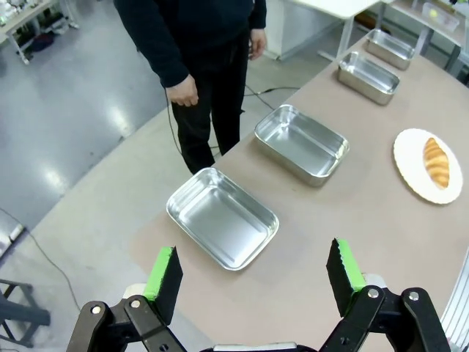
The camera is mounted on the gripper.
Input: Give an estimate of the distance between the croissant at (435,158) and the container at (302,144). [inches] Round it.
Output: 14 in.
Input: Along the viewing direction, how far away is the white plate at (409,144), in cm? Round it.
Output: 58 cm.
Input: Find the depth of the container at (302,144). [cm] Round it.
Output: 59 cm.
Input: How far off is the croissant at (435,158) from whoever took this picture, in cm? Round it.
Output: 52 cm.
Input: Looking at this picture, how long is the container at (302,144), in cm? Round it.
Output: 19 cm.
